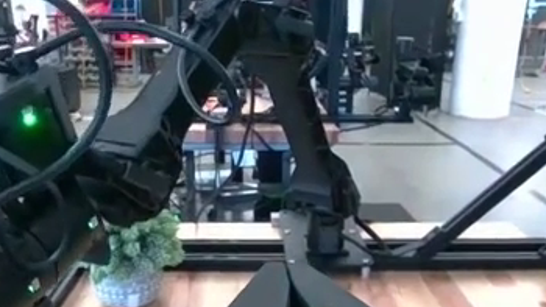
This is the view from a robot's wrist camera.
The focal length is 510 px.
**Question:** In the actual world, the surface at [528, 204] is how far from the surface at [46, 289]? No need to be exact. Tell me briefly.
**Answer:** That's roughly 136 in.

**Question:** Is the surface at [537, 240] nearer to the point the photo was taken from than the surface at [476, 178]?
**Answer:** yes

**Question:** Tell me how far into the scene the surface at [340, 242] sits, measured from the camera. No need to be exact. Tell me briefly.
**Answer:** That's 30 in.

**Question:** Say how far the surface at [340, 242] is from the surface at [111, 156]. No need to be exact. Tell me briefly.
**Answer:** Straight line: 20 in.

**Question:** what is distance of the surface at [111, 156] to the camera
No need to be exact. Tell me briefly.
**Answer:** Looks like 13 in.

**Question:** Out of the surface at [528, 204] and the surface at [535, 0], which one is the farther away? Tell me briefly.
**Answer:** That's the surface at [535, 0].

